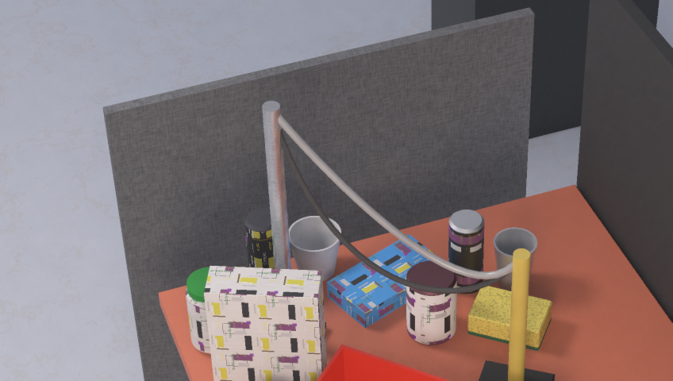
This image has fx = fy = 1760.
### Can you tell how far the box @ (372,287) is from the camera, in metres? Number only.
2.7

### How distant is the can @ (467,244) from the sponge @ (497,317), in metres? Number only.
0.1

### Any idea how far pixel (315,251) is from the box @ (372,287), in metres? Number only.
0.1

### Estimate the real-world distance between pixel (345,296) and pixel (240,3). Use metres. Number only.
2.1

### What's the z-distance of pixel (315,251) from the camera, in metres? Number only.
2.7

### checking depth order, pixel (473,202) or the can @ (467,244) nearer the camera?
can @ (467,244)

